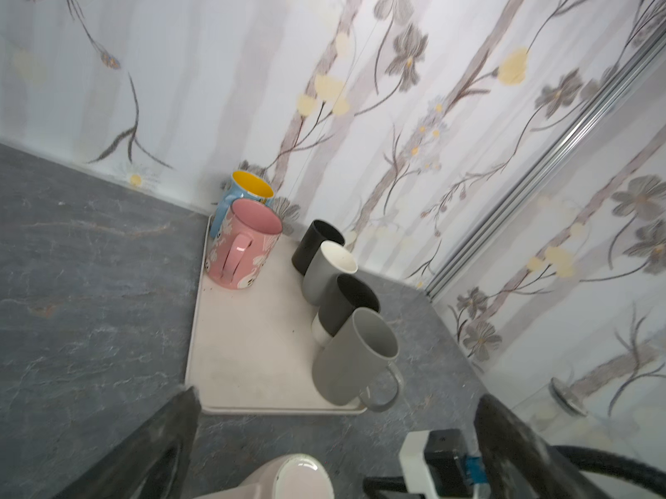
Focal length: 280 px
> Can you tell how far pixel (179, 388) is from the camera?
31.2 cm
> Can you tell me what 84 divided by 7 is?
It's 12.
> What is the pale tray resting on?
The tray is on a dark grey marbled surface.
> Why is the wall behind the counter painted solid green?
It isn't; it's pale with a floral pattern.
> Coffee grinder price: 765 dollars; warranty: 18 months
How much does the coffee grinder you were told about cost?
The coffee grinder costs 765 dollars.
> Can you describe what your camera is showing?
I see several mugs on a pale tray on a dark marbled surface, with a flower-patterned wall behind and another pale object near my gripper.
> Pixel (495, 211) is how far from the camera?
85.5 cm
